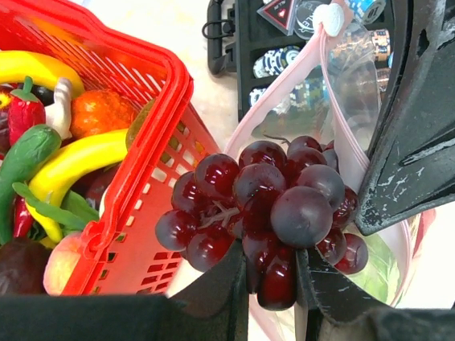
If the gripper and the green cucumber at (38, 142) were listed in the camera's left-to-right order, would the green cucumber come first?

yes

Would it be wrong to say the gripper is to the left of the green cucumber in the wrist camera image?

yes

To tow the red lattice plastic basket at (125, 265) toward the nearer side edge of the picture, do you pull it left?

yes

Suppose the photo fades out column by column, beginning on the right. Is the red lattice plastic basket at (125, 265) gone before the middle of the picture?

no

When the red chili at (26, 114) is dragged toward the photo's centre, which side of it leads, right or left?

right

